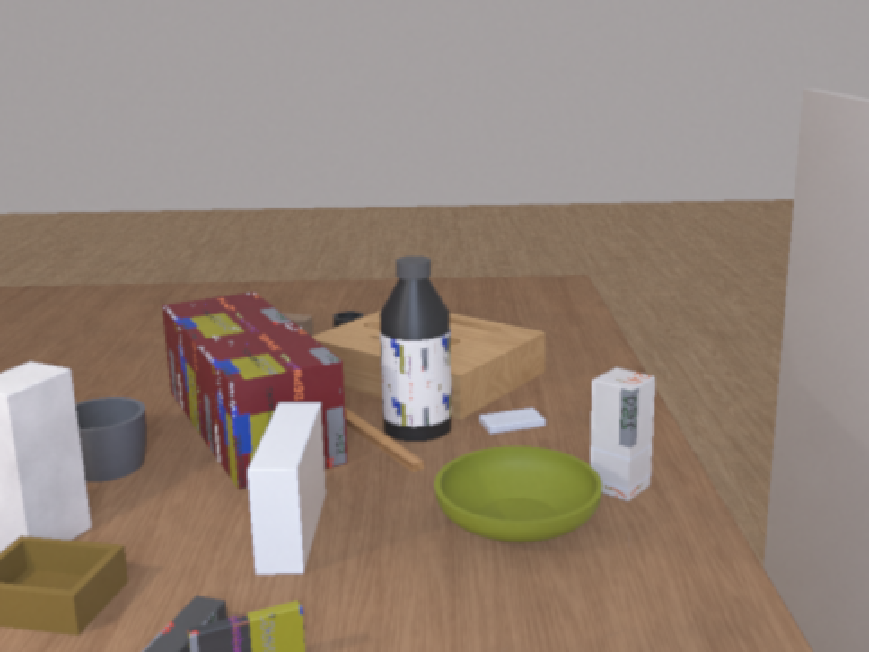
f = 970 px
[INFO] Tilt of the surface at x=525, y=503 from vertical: 88°
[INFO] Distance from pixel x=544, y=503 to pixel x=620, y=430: 8 cm
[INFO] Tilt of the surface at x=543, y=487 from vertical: 62°
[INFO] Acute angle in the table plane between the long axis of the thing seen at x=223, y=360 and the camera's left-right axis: 63°
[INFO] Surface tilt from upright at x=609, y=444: 0°
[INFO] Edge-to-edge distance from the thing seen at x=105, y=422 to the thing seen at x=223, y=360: 5 cm
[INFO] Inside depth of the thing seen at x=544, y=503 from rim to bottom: 3 cm
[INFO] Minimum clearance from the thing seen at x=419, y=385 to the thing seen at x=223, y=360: 5 cm
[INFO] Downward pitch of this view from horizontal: 18°
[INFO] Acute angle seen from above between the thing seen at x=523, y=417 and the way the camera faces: 74°
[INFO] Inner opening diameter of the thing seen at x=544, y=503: 11 cm
